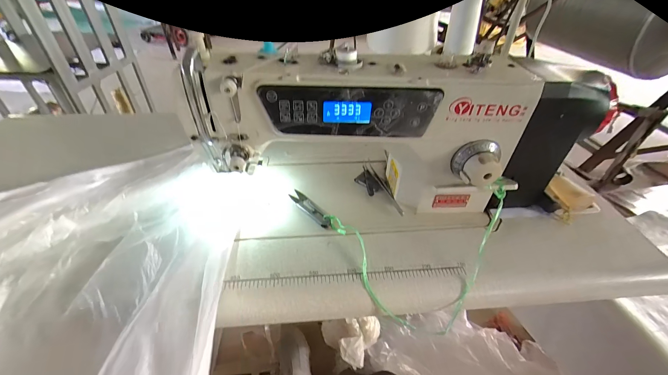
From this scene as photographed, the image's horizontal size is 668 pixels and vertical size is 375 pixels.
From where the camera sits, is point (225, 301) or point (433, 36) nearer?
point (225, 301)

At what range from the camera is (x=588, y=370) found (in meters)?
0.537

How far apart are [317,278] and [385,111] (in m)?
0.224

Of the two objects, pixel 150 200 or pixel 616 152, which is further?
pixel 616 152

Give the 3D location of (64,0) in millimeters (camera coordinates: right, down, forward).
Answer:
(-1179, -820, 1307)

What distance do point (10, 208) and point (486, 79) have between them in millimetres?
631

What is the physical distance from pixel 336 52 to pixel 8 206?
0.478 meters

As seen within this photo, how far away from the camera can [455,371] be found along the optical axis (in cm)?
69.8

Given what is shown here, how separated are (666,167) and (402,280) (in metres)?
1.228

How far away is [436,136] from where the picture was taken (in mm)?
379

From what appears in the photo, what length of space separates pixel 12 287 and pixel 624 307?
89.7cm

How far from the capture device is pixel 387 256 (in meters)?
0.406

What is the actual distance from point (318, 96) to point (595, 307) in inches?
25.39

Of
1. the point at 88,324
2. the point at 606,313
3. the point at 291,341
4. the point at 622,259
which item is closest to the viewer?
the point at 88,324

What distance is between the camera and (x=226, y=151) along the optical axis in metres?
0.381

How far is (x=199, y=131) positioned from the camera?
36.3 cm

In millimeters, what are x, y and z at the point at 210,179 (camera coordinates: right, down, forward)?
(-198, -13, 480)

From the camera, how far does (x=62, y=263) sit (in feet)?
1.212

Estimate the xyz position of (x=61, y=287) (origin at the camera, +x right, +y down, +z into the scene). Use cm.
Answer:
(-32.4, 11.9, 35.5)

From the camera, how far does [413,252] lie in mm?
411

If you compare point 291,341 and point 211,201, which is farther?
point 291,341

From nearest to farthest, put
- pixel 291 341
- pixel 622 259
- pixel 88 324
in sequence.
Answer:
pixel 88 324, pixel 622 259, pixel 291 341

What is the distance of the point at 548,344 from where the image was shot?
1.995ft
